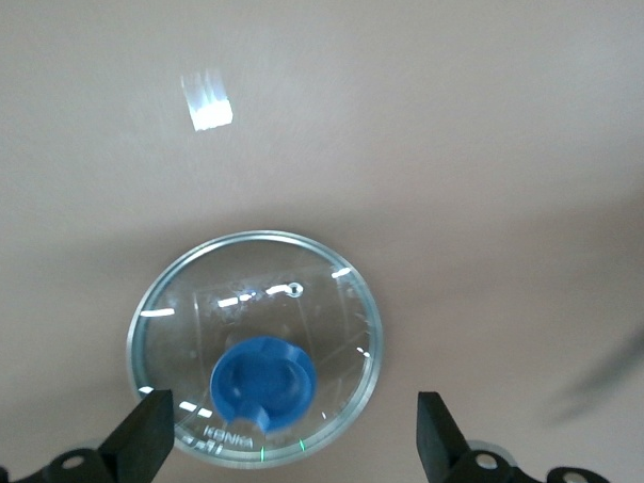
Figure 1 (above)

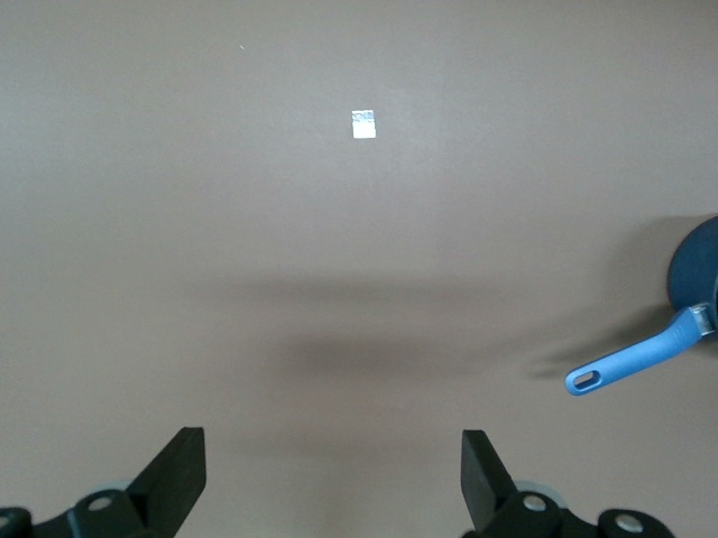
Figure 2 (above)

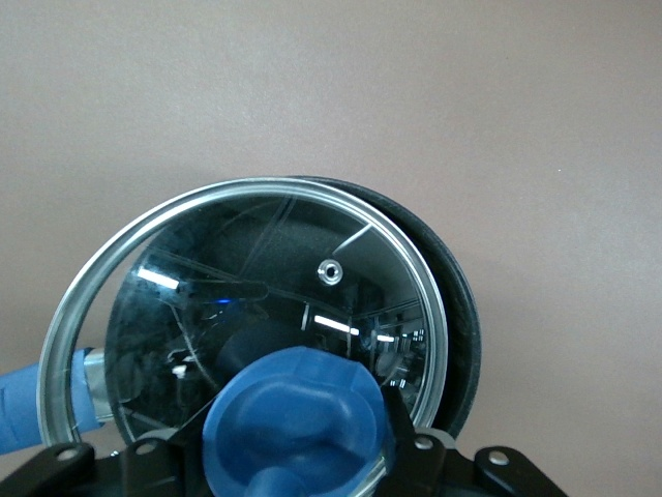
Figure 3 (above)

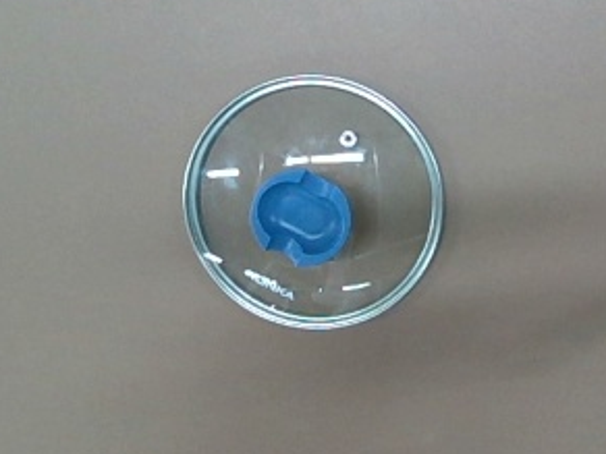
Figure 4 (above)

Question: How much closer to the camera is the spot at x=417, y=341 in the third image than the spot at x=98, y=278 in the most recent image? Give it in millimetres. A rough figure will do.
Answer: 403 millimeters.

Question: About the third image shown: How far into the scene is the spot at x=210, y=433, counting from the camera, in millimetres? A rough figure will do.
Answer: 121 millimeters.

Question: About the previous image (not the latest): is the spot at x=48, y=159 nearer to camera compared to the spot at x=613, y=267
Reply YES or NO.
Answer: YES.

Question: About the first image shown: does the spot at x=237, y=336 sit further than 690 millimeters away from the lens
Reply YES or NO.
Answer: NO.

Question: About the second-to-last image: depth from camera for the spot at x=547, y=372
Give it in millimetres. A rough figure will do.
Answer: 292 millimeters.

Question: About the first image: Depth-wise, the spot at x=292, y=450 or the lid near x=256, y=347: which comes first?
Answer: The lid near x=256, y=347.

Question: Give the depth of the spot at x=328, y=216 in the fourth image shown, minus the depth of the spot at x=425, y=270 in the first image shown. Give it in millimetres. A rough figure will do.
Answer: 189 millimeters.

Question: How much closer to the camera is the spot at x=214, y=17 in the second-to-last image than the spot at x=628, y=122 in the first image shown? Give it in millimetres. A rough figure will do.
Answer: 86 millimeters.

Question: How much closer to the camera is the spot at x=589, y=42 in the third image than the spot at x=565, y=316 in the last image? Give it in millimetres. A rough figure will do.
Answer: 279 millimeters.

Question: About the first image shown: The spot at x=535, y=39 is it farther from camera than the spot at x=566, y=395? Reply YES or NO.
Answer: NO.

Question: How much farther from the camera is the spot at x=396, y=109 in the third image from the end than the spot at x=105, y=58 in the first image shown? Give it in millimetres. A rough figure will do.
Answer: 250 millimeters.

